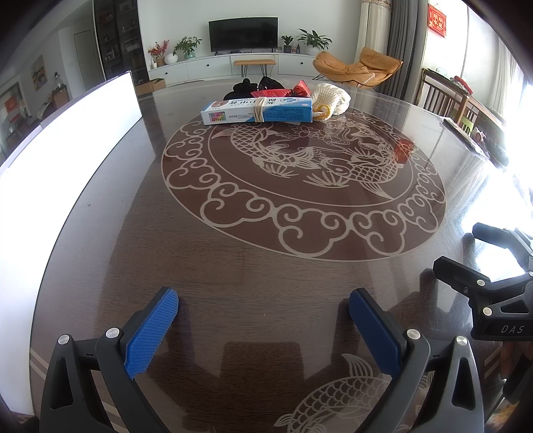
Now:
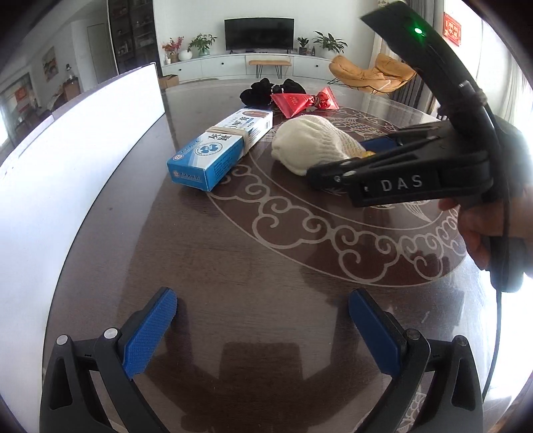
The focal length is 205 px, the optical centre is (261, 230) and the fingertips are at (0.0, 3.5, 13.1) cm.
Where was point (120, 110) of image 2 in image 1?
[98, 117]
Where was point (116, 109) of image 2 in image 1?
[94, 117]
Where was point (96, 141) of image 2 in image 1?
[77, 146]
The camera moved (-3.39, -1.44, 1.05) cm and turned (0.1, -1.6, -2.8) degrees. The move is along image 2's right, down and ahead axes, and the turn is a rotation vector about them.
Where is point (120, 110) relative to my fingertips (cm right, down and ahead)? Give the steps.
Same point in image 1: (98, 117)
Lens distortion: too large to triangulate
Estimated depth: about 17.9 cm
Right of the camera: about -17.9 cm
Down from the camera: about -15.3 cm
Offset = (right, down, depth) - fingertips = (-17.9, -15.3, 17.9) - (0.0, 3.5, 13.1) = (-17.9, -18.8, 4.8) cm
Between the fingers? no
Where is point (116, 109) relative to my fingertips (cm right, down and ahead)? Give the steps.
Same point in image 1: (94, 117)
Lens distortion: too large to triangulate
Estimated depth: about 17.1 cm
Right of the camera: about -17.9 cm
Down from the camera: about -15.0 cm
Offset = (right, down, depth) - fingertips = (-17.9, -15.0, 17.1) - (0.0, 3.5, 13.1) = (-17.9, -18.5, 4.0) cm
Between the fingers? no
